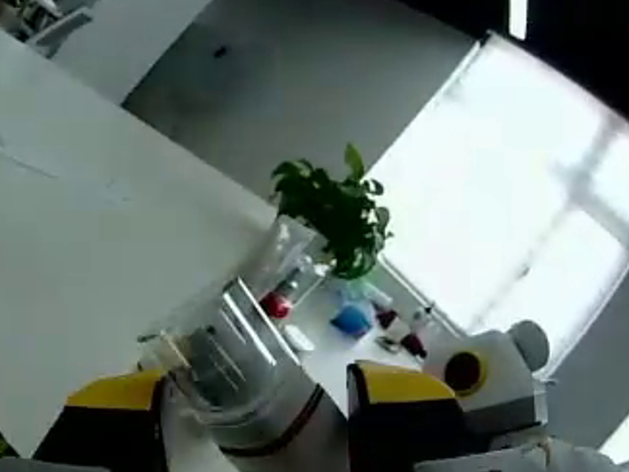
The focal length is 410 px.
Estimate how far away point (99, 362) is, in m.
0.284
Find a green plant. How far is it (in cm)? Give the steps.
Location: (335, 209)
Edge pixels: (322, 167), (351, 279)
Size in the image = √((351 - 322)² + (279 - 167)²) = 116 px
Physical size ≈ 32.8 cm
Depth = focal length · physical size / size in the image = 410 · 32.8 / 116 = 115.9 cm
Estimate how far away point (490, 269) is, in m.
2.195
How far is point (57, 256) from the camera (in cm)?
35.7
